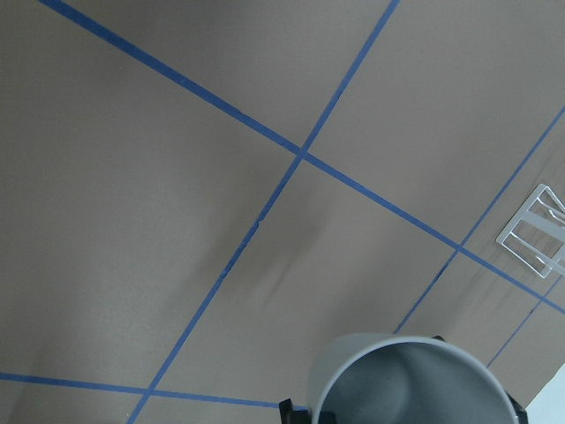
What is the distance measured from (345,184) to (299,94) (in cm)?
14.6

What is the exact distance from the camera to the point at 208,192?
0.477 m

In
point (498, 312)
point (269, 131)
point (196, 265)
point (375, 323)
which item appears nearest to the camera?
point (269, 131)

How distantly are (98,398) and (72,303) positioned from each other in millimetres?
161

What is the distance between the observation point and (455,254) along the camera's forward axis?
2.410ft

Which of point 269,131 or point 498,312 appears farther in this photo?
point 498,312

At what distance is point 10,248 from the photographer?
412 millimetres

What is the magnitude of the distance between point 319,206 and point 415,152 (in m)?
0.162

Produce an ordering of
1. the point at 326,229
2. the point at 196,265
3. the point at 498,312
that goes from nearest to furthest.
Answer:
the point at 196,265
the point at 326,229
the point at 498,312

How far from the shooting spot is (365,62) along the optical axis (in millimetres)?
487

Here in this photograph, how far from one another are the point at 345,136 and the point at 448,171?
20.9cm

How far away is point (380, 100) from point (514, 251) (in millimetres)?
490

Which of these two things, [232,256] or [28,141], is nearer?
[28,141]

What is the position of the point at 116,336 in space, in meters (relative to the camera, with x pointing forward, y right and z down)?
(0.511, -0.208, 0.153)

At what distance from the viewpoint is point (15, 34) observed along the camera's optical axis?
1.112ft

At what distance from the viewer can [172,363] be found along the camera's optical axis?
0.569 m

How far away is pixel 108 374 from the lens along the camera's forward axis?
530 millimetres

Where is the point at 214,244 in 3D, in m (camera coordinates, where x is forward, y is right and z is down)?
(0.511, -0.086, 0.037)

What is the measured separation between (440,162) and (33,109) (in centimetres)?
52.3

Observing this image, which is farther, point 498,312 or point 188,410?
point 498,312

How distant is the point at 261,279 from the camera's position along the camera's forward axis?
570mm

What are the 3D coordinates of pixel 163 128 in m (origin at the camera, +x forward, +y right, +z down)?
(0.424, -0.123, -0.089)

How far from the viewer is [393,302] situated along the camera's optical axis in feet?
2.360
